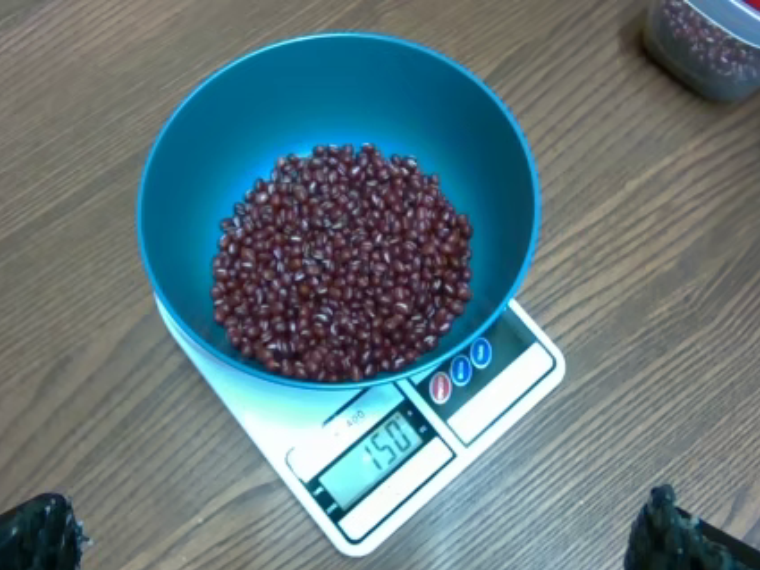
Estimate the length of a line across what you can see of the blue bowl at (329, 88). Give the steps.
Physical span: about 16.2 cm
Edges: (296, 40), (381, 382)
Apparent span = sqrt((381 - 296)^2 + (382 - 40)^2) = 352 px
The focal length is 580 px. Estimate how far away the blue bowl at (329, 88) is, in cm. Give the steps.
Distance from the camera = focal length * physical span / apparent span = 580 * 16.2 / 352 = 26.7 cm
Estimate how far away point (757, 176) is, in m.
0.35
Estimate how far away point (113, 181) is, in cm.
36.5
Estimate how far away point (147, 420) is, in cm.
31.6
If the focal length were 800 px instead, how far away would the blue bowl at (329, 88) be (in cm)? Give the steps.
Distance from the camera = focal length * physical span / apparent span = 800 * 16.2 / 352 = 36.8 cm
